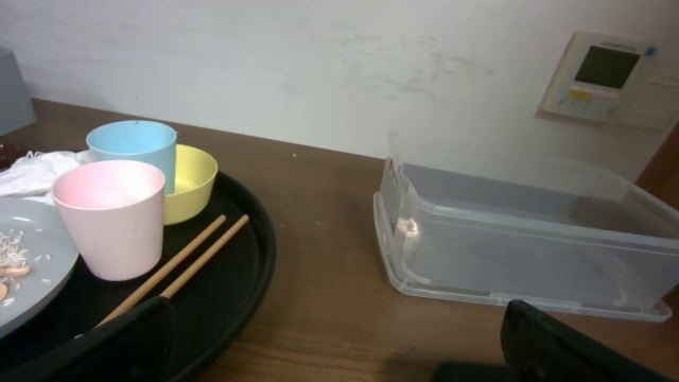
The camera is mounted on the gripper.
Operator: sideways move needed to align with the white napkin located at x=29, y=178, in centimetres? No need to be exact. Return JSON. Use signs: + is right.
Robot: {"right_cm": -30}
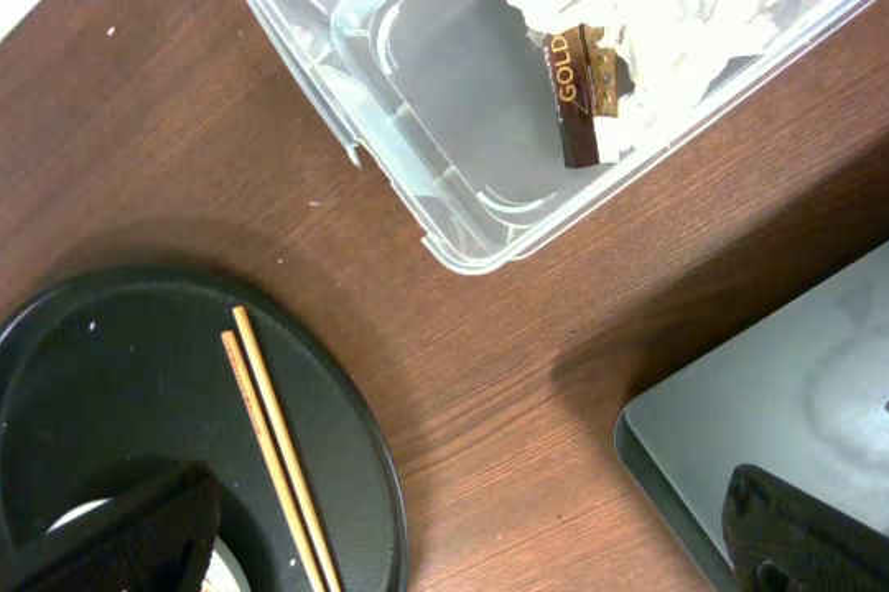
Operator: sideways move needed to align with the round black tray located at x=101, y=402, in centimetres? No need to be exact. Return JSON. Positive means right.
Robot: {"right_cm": -27}
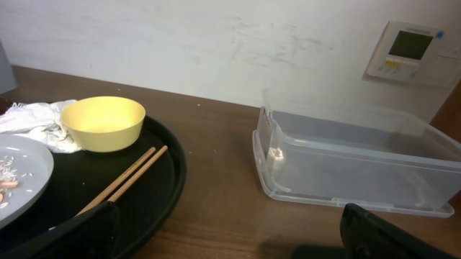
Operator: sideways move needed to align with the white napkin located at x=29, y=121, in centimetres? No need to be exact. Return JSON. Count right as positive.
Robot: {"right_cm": -29}
